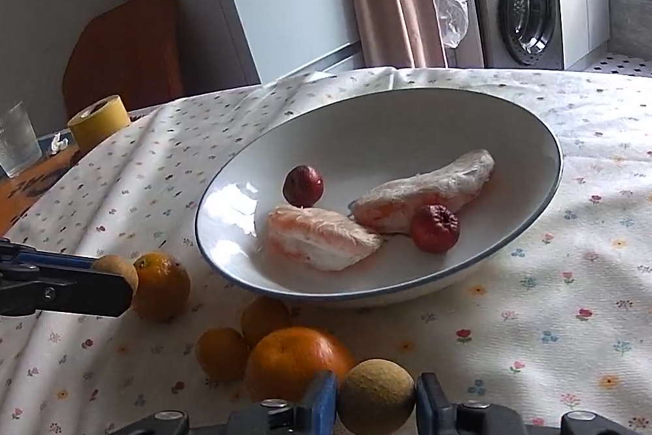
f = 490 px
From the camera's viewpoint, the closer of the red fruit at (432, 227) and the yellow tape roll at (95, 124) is the red fruit.
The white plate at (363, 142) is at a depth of three hundred thirty-eight millimetres.
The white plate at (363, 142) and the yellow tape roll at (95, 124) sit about four hundred four millimetres from each other.
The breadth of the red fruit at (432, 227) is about twenty-four millimetres.
